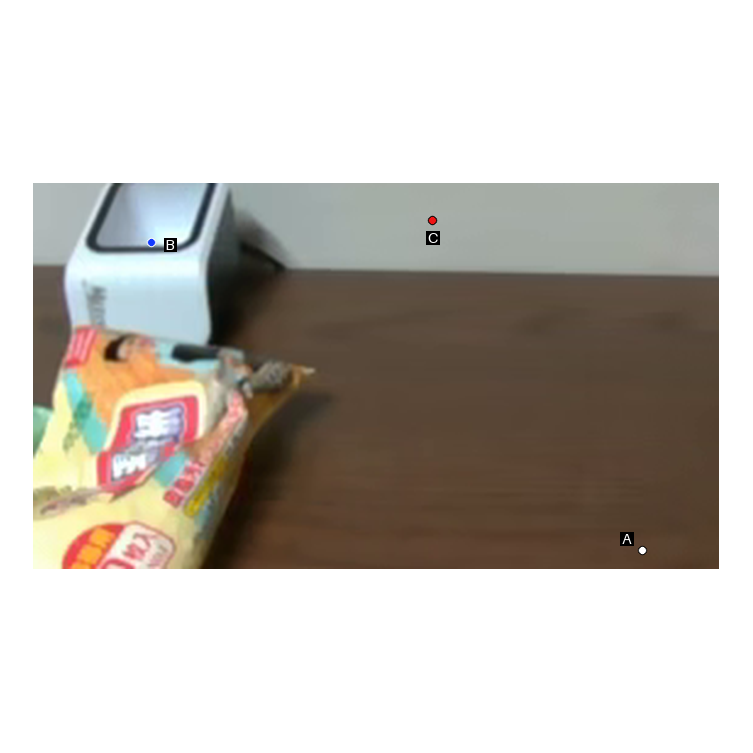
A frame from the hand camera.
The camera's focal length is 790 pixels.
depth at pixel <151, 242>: 52.6 centimetres.
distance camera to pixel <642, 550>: 34.1 centimetres.
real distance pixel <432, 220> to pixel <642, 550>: 34.3 centimetres.
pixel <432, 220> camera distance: 61.2 centimetres.
